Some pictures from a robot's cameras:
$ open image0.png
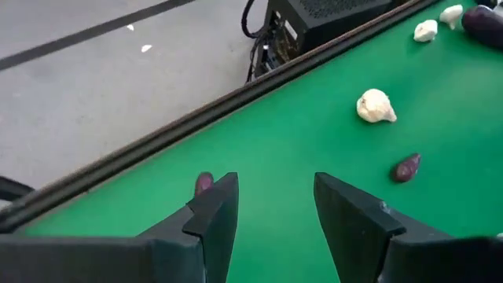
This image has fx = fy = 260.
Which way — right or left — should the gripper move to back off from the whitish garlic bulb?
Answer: left
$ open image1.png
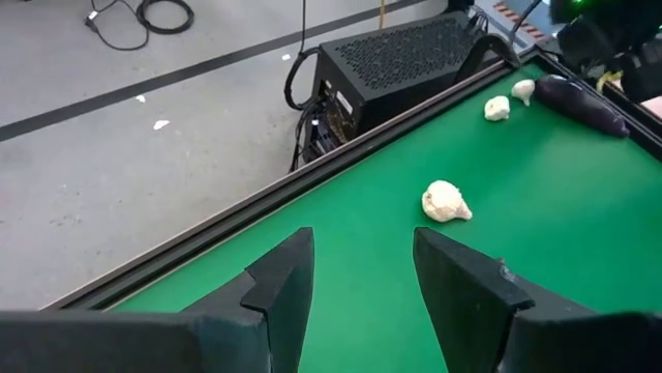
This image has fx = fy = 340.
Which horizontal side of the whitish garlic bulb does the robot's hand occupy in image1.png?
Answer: left
